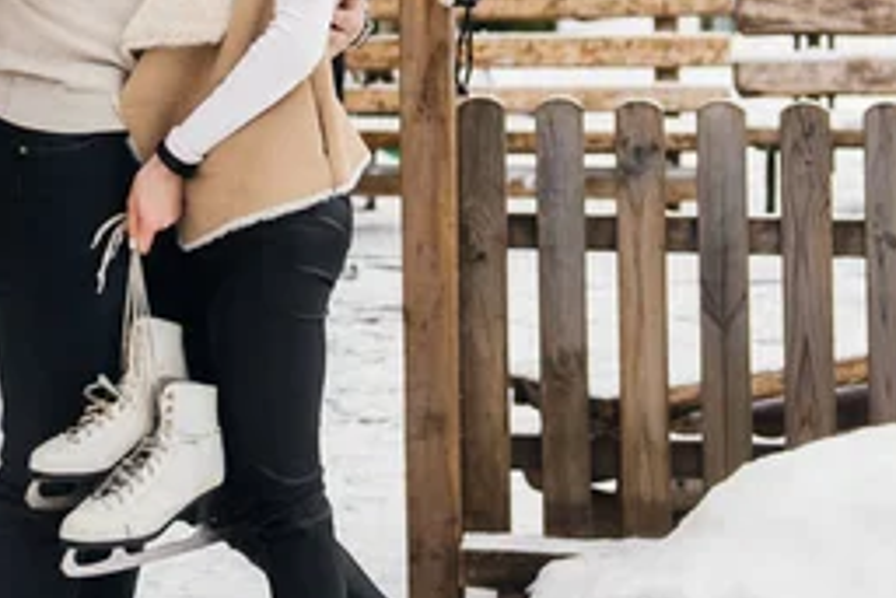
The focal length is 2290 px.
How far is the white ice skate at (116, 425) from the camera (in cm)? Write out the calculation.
Endpoints: (178, 325), (40, 511)
Actual size ~ 37.9 cm
Size in the image = sqrt((178 - 40)**2 + (511 - 325)**2) = 232 px
Distance from the camera = focal length * actual size / size in the image = 2290 * 37.9 / 232 = 374.1 cm
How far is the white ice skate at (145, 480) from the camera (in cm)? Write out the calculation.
Endpoints: (213, 388), (67, 576)
Actual size ~ 38.6 cm
Size in the image = sqrt((213 - 67)**2 + (576 - 388)**2) = 238 px
Distance from the camera = focal length * actual size / size in the image = 2290 * 38.6 / 238 = 371.4 cm
